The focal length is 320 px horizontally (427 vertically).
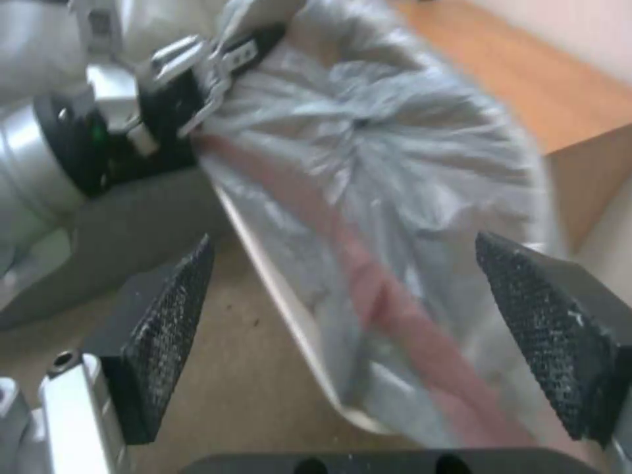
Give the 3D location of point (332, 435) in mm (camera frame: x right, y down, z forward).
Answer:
(32, 290, 614)

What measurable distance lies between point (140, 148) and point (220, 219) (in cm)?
53.4

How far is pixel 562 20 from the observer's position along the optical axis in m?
0.521

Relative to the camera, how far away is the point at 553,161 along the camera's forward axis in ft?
1.175

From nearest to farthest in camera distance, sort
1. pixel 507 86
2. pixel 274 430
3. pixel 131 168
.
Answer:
pixel 131 168
pixel 507 86
pixel 274 430

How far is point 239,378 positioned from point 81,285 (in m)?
0.396

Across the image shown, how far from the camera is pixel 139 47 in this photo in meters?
0.500

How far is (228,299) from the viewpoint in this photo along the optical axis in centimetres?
76.1

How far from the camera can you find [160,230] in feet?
2.483

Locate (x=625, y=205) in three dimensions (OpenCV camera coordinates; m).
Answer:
(0.493, -0.037, 0.501)

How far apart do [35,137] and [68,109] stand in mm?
31

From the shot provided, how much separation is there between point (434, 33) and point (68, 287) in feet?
2.726

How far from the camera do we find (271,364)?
2.241ft

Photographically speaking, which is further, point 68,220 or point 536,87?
point 536,87

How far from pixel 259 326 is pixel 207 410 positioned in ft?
0.559

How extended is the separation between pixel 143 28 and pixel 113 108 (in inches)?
10.85

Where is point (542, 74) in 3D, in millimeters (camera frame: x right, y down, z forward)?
(341, -183, 474)

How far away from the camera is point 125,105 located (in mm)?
272

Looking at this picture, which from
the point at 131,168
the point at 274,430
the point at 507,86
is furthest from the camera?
the point at 274,430

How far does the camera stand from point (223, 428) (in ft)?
1.984

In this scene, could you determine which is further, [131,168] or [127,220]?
[127,220]

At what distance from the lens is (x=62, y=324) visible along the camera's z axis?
2.211ft

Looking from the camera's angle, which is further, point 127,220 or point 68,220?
point 127,220
